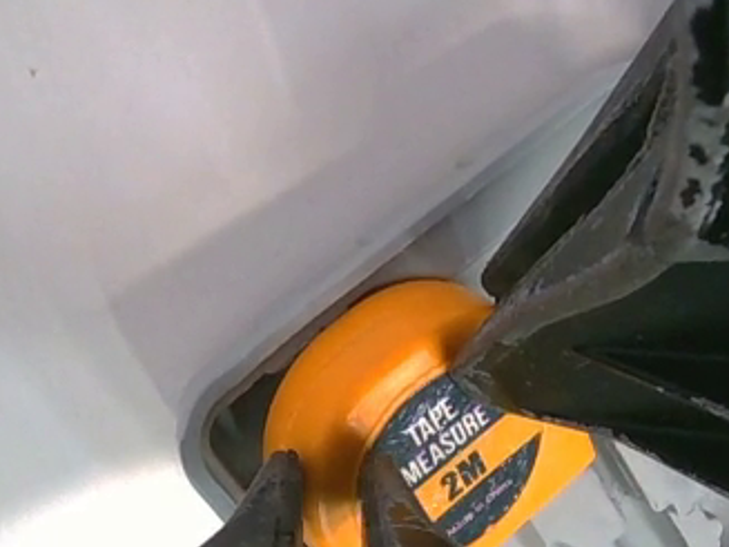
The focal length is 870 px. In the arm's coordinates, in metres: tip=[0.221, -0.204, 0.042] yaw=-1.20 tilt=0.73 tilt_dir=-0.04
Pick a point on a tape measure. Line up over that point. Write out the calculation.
Tape measure: pixel (371, 385)
Going straight down, the gripper lands at: (332, 478)
Gap right in the picture ≈ 0.007 m
Gap up in the picture ≈ 0.017 m
Picture right, in the arm's axes = (cos(yaw), sin(yaw)) = (cos(-1.20), sin(-1.20)) = (0.362, -0.932)
Picture up, in the arm's axes = (-sin(yaw), cos(yaw)) = (0.932, 0.362)
Move = gap right × picture right + gap up × picture up = 0.007 × (0.362, -0.932) + 0.017 × (0.932, 0.362) = (0.018, 0.000) m
Target = tip + move = (0.221, -0.204) + (0.018, 0.000) = (0.239, -0.204) m
Distance to move = √(0.018² + 0.000²) = 0.018 m
Lined up already (within 0.02 m)? 0.018 < 0.02, so yes
